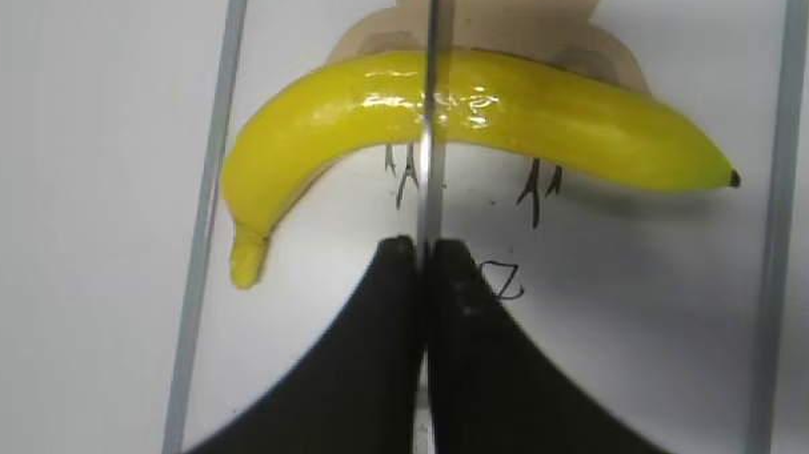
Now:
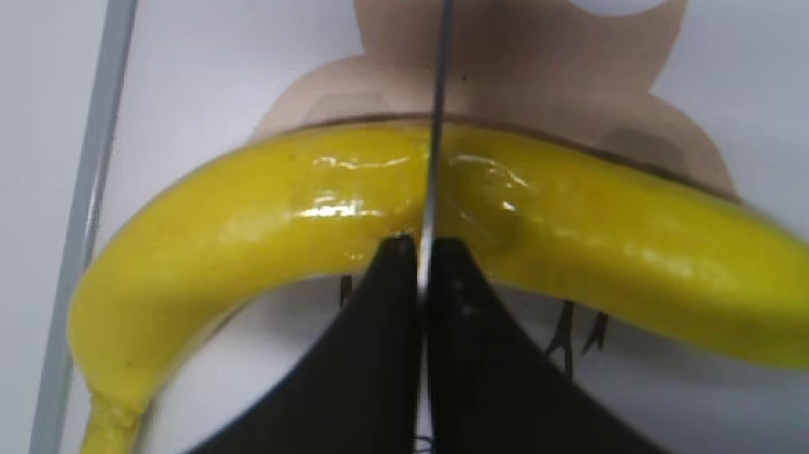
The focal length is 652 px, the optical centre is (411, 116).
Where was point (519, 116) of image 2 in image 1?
[502, 44]
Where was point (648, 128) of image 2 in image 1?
[590, 49]
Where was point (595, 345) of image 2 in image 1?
[554, 189]
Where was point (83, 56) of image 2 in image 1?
[215, 16]
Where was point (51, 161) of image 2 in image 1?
[197, 86]
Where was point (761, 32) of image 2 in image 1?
out of view
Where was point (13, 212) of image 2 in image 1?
[175, 120]
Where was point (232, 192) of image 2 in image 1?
[317, 95]
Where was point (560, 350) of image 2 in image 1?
[530, 195]
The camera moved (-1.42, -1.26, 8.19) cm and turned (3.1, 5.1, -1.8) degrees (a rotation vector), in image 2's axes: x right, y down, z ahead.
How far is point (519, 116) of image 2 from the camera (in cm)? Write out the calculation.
Same point in image 1: (502, 44)
Lens distortion: small
Without the rotation = (502, 44) rotated by (-3.1, -5.1, 1.8) degrees = (445, 82)
Shift in x = 445 - 519 = -74 px
Pixels from centre = 445 - 411 = 34 px
Depth = (focal length * move right - pixels from centre * move ahead) / shift = (652 * (-1.42) - 34 * 8.19) / (-74) = (-925.84 - 278.46) / (-74) = -1204.3 / (-74) = 16.3 cm
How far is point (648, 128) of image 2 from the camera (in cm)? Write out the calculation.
Same point in image 1: (590, 49)
Lens distortion: small
Without the rotation = (590, 49) rotated by (-3.1, -5.1, 1.8) degrees = (530, 90)
Shift in x = 530 - 648 = -118 px
Pixels from centre = 530 - 411 = 119 px
Depth = (focal length * move right - pixels from centre * move ahead) / shift = (652 * (-1.42) - 119 * 8.19) / (-118) = (-925.84 - 974.61) / (-118) = -1900.45 / (-118) = 16.1 cm
